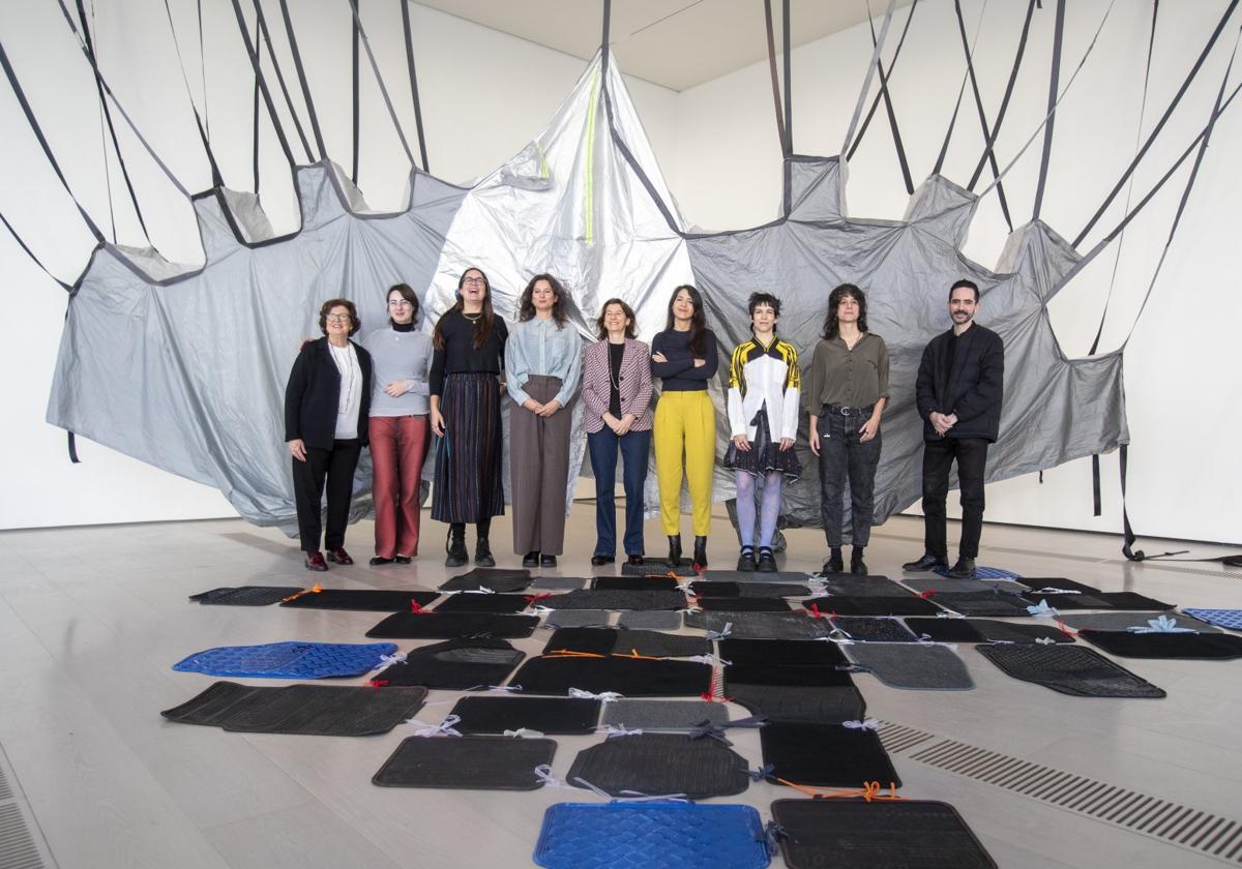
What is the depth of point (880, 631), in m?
2.670
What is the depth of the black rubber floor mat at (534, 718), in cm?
187.6
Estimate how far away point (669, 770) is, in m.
1.604
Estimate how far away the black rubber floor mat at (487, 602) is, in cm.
301.8
